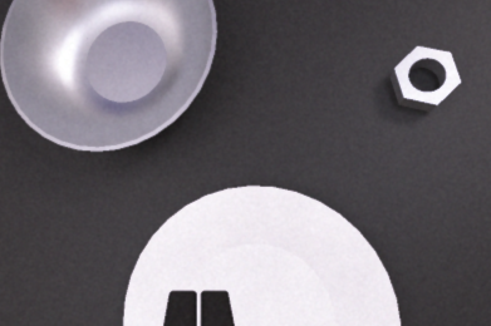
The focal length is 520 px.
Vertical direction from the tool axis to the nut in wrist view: up
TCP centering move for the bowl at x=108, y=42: left by 7.4 cm / up by 1.8 cm
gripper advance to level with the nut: 28.3 cm
